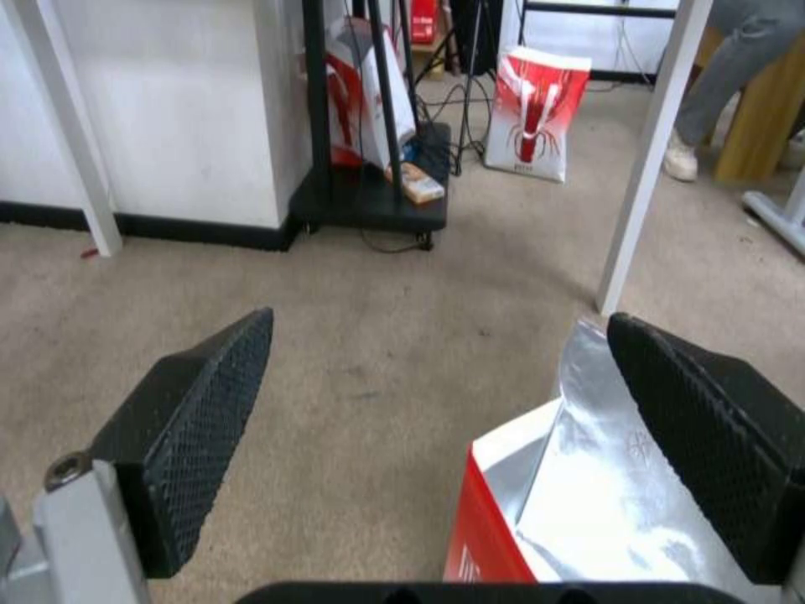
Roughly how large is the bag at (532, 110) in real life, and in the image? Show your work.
True size ≈ 25.9 cm
Edges: (494, 103), (571, 119)
Size in pixels = sqrt((571 - 494)^2 + (119 - 103)^2) = 79 px
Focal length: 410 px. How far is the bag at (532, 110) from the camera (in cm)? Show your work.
Depth = focal length * true size / size in pixels = 410 * 25.9 / 79 = 134.4 cm
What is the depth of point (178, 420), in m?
0.073
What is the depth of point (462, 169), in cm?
150.2
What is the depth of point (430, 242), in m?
1.098
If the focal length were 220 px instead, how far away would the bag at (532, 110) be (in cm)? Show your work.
Depth = focal length * true size / size in pixels = 220 * 25.9 / 79 = 72.1 cm
